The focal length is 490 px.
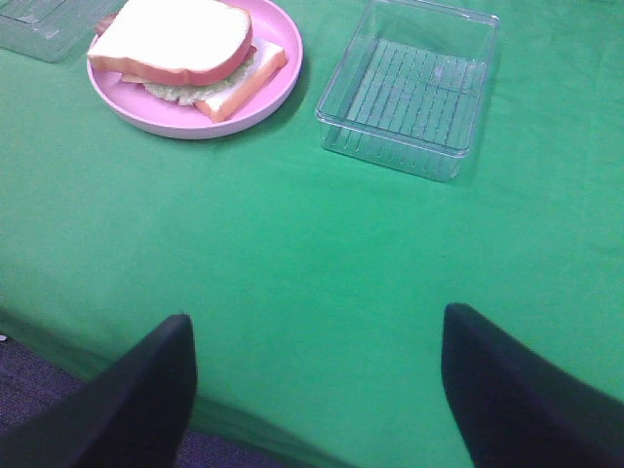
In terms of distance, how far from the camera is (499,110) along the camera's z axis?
0.483 m

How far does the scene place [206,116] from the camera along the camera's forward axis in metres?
0.462

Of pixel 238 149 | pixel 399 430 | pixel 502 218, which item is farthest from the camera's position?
pixel 238 149

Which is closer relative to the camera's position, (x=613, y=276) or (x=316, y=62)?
(x=613, y=276)

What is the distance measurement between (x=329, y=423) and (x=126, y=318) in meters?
0.164

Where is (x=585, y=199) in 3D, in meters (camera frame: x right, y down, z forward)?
(0.236, -0.014, 0.425)

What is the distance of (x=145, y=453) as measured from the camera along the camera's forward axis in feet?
0.286

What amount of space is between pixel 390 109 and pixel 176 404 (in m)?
0.415

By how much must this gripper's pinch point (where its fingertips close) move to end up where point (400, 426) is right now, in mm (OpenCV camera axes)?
(57, 107, 200)

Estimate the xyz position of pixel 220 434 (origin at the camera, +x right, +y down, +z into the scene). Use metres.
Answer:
(-0.065, 0.157, 0.352)

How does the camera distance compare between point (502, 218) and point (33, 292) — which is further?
point (502, 218)

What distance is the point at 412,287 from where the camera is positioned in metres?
0.375

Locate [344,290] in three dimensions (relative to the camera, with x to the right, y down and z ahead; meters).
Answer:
(0.025, 0.057, 0.373)

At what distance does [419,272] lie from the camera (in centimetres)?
38.2

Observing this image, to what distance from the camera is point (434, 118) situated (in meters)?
0.472

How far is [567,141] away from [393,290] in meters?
0.235

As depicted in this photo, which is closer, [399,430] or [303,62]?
[399,430]

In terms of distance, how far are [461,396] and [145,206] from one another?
352mm

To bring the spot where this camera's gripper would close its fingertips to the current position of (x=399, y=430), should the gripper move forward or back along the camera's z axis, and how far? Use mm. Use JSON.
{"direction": "forward", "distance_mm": 199}

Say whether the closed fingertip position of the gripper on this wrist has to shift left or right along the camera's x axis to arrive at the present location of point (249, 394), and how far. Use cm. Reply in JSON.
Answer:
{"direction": "left", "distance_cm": 4.3}

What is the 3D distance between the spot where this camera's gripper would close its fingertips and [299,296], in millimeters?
251

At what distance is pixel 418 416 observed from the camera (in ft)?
1.064

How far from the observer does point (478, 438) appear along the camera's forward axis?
0.332ft

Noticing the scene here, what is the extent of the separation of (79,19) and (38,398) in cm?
81.8

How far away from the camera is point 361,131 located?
1.341 ft

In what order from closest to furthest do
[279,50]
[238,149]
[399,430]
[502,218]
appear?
[399,430]
[502,218]
[238,149]
[279,50]

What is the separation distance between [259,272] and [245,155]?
120 mm
